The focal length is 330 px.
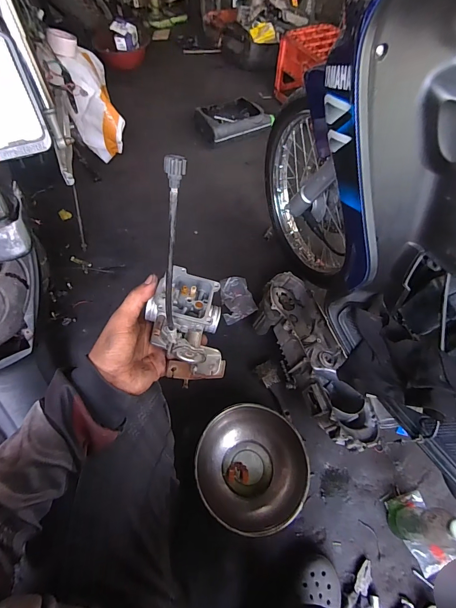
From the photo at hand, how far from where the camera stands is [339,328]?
67.2 cm

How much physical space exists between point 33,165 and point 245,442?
1.182 meters

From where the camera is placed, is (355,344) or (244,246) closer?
(355,344)

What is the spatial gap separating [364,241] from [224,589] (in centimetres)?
74.1

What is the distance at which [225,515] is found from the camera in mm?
666

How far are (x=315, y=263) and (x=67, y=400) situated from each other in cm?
82.8

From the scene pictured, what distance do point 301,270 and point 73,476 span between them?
83.1 centimetres

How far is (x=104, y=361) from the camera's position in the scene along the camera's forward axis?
356 millimetres

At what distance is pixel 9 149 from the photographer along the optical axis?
45.2 cm

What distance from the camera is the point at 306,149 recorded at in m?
0.877

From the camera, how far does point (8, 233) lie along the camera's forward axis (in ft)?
1.784

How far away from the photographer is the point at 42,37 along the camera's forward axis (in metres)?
1.026

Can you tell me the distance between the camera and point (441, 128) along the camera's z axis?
45.7cm

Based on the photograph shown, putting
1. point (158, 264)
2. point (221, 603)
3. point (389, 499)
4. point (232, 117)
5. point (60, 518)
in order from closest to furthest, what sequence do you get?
point (60, 518) < point (221, 603) < point (389, 499) < point (158, 264) < point (232, 117)

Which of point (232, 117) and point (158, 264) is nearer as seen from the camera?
point (158, 264)

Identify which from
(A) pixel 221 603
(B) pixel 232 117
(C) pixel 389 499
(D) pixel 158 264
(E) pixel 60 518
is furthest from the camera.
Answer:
(B) pixel 232 117

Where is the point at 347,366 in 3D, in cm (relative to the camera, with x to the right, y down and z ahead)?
(24.2, 12.7, 67.2)

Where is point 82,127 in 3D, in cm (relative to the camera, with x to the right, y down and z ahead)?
(-47.6, -57.5, 108.0)

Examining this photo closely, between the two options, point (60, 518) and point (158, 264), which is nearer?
point (60, 518)

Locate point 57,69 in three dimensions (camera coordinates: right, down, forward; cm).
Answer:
(-49.3, -67.5, 95.4)

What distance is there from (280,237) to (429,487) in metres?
0.803

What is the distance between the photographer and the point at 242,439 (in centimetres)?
82.5

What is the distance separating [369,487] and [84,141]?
1.324 meters
